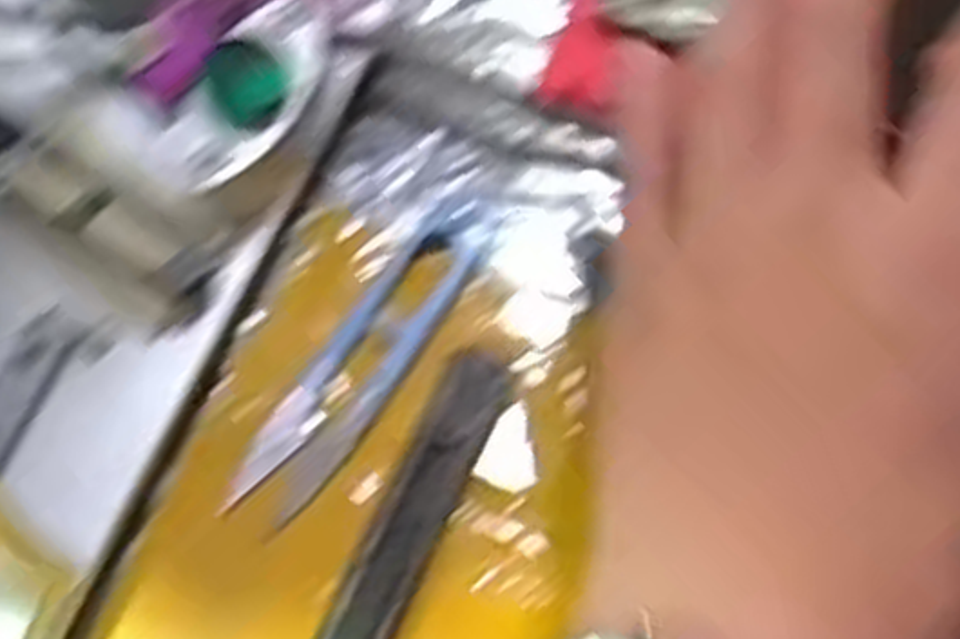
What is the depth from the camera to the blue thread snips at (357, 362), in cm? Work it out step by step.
Edge pixels: (477, 197), (236, 510)
Actual size parallel to the image plane ≈ 10.7 cm
Size in pixels = √((477 - 236)² + (510 - 197)²) = 395 px
Focal length ≈ 1430 px
Depth = focal length × actual size / size in pixels = 1430 × 10.7 / 395 = 38.7 cm
